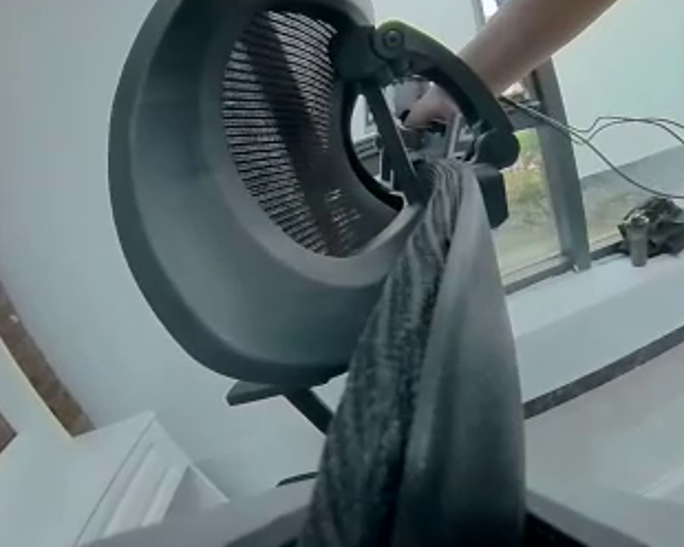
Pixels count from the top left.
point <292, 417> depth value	42.5 inches.
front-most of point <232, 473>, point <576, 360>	Point <576, 360>.
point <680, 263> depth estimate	33.9 inches.
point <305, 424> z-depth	42.8 inches.
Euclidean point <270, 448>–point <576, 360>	45.8 inches.
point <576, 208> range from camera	42.0 inches.
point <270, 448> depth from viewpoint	44.5 inches.
